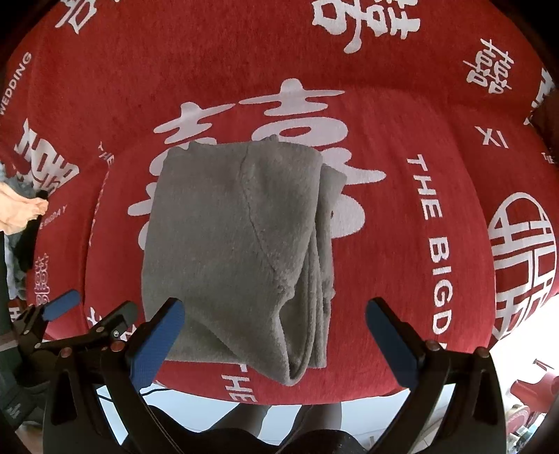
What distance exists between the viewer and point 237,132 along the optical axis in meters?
0.301

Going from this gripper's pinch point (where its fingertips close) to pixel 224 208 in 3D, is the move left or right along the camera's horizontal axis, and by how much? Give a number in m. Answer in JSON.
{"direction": "left", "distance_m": 0.052}

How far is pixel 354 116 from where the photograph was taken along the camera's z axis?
278 mm

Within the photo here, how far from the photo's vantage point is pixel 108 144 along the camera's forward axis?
1.171 feet

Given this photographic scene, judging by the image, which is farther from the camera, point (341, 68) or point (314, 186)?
point (341, 68)

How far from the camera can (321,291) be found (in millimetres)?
207

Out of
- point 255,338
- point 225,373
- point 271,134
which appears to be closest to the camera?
point 255,338

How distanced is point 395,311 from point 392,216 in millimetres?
115

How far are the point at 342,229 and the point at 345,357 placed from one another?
14.9 centimetres

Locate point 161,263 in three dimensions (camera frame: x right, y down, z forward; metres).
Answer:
(-0.123, 0.027, 0.211)

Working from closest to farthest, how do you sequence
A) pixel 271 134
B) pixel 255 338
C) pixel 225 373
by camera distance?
pixel 255 338 → pixel 225 373 → pixel 271 134

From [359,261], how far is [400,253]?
0.054m

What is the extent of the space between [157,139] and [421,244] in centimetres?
48.3

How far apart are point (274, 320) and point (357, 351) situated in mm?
117

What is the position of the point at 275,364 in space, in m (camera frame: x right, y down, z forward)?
(0.001, 0.112, 0.168)

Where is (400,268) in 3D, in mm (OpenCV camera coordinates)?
(149, 35, 222)

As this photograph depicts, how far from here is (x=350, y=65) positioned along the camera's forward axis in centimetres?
25.5

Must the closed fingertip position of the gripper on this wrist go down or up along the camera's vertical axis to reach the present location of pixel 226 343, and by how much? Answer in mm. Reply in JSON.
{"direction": "down", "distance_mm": 65}

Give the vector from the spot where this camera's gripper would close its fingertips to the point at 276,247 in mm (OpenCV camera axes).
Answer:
(0, -29, 57)

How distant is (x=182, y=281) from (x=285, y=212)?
0.124 meters

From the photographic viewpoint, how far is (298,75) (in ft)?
0.939

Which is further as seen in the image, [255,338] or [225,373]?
[225,373]

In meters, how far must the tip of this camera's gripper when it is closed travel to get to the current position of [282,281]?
0.051

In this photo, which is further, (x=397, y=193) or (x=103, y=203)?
(x=103, y=203)

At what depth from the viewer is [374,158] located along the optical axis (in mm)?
256

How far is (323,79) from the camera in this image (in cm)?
29.0

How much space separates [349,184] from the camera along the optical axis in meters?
0.251
